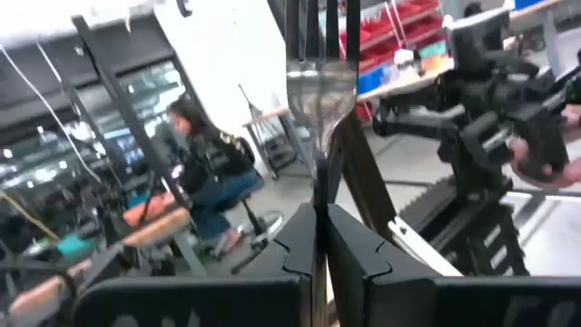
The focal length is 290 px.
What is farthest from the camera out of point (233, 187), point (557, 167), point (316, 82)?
point (233, 187)

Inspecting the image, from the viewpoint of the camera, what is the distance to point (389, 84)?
11.257 ft

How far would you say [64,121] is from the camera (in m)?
2.991

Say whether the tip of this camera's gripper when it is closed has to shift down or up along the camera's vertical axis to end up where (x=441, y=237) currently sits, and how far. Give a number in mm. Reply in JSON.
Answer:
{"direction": "down", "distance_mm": 84}

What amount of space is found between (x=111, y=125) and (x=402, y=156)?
3146 mm

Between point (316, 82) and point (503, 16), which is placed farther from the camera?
point (503, 16)

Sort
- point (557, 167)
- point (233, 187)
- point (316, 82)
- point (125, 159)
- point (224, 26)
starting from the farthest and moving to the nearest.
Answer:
point (224, 26) → point (125, 159) → point (233, 187) → point (557, 167) → point (316, 82)

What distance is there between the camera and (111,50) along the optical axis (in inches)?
129.82

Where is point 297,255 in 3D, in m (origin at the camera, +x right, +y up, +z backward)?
(0.001, -0.020, -0.067)

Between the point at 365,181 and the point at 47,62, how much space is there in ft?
12.653

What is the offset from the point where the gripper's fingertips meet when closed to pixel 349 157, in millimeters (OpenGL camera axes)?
(55, 29, -228)

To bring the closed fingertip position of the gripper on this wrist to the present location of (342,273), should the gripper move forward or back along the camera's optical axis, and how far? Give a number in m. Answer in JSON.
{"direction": "back", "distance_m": 0.032}

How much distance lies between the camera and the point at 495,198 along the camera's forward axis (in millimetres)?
465

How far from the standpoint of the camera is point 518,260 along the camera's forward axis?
48.4cm

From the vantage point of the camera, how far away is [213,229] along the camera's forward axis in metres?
2.385

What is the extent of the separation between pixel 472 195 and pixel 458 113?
5.56 inches

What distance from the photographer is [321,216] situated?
0.095 meters

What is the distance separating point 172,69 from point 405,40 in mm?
3171

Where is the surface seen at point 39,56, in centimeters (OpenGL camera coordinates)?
(-257.9, 111.1, -295.6)

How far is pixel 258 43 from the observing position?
13.306ft

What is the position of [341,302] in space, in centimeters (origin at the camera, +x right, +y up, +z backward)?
(1.3, -3.7, -8.0)

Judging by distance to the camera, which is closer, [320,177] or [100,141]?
[320,177]

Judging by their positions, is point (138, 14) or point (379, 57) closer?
point (138, 14)

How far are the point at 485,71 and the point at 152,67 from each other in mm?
3798

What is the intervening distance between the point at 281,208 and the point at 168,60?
2.287m

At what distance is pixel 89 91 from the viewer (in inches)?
119.12

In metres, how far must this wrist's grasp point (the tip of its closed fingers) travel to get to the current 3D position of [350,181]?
0.243
